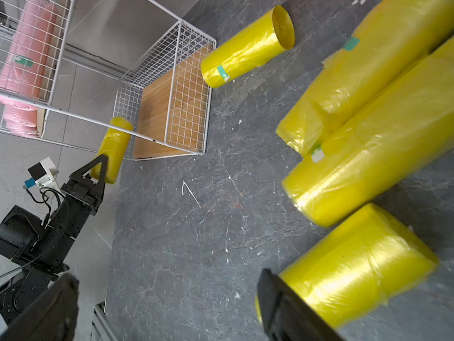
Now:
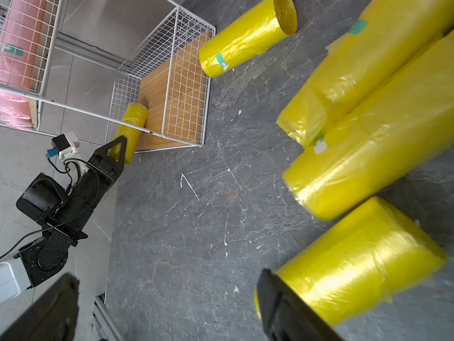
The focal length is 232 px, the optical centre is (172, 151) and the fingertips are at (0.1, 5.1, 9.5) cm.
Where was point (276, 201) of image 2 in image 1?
[275, 208]
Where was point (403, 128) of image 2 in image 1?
[394, 138]
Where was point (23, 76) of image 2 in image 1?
[33, 86]
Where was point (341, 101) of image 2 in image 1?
[337, 113]
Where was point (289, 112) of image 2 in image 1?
[287, 122]
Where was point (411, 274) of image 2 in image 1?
[405, 277]
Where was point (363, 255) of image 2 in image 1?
[360, 259]
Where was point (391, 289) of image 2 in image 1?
[387, 292]
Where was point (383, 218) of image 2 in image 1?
[377, 224]
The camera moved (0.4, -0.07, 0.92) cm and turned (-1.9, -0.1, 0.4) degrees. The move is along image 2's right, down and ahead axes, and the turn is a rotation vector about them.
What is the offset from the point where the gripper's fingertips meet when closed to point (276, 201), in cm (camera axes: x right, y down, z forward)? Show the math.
Same point in image 1: (275, 208)
Lens distortion: small
With the camera's turn undone = (275, 208) rotated by (1.9, 0.1, -0.4) degrees = (275, 199)
Parallax in y = 199 − 201 = -2 px, too small to triangulate
Depth ≈ 26.3 cm
Right of the camera ≈ 11.7 cm
Down from the camera ≈ 5.3 cm
From the fingertips = (right, down, depth) − fingertips = (11.7, 5.3, 26.3) − (0.1, 5.1, 9.5) = (11.6, 0.2, 16.8) cm
Between the fingers? no
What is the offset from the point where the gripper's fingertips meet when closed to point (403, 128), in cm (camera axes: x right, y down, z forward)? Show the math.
Same point in image 1: (394, 138)
Lens distortion: small
With the camera's turn undone = (394, 138) rotated by (1.9, 0.1, -0.4) degrees = (395, 129)
Parallax in x = 395 − 403 = -8 px, too small to triangulate
Depth ≈ 14.7 cm
Right of the camera = (x − centre x) × depth / focal length = (403 − 172) × 14.7 / 232 = 14.6 cm
Down from the camera = (y − centre y) × depth / focal length = (128 − 151) × 14.7 / 232 = -1.5 cm
From the fingertips = (right, down, depth) − fingertips = (14.6, -1.5, 14.7) − (0.1, 5.1, 9.5) = (14.5, -6.6, 5.2) cm
Between the fingers? no
